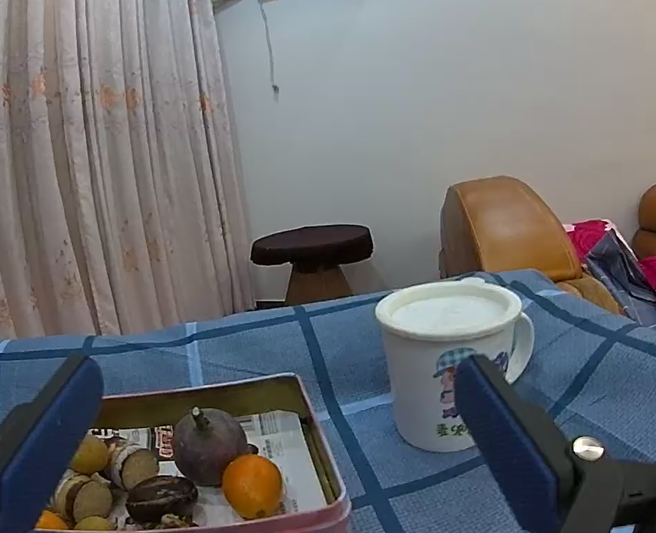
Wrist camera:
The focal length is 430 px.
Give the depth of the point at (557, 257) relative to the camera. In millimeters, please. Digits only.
1036
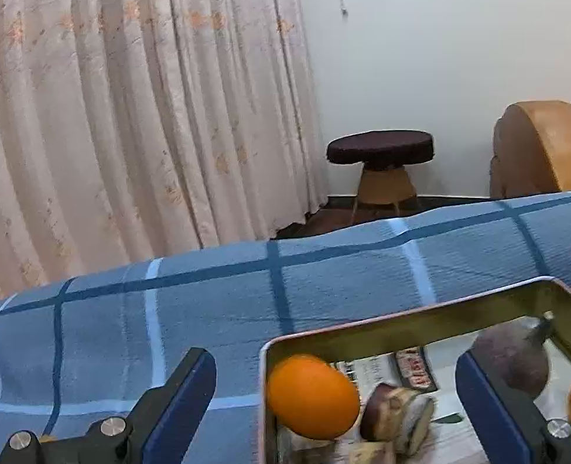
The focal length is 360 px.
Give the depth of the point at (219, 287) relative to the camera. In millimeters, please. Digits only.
273
